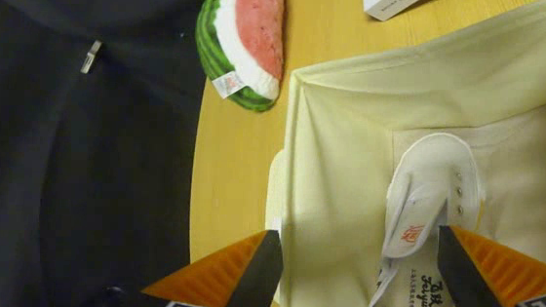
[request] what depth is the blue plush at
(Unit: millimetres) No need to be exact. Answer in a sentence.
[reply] No blue plush in view, so I can't say.
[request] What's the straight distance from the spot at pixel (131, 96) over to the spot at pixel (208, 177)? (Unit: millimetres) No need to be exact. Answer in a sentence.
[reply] I'd say 478 millimetres.
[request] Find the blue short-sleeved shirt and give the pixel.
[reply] No blue short-sleeved shirt in view, so I can't say.
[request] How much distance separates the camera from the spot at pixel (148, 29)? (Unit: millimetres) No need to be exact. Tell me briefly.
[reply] Close to 828 millimetres.
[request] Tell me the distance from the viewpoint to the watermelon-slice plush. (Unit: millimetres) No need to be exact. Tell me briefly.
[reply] Maybe 432 millimetres.
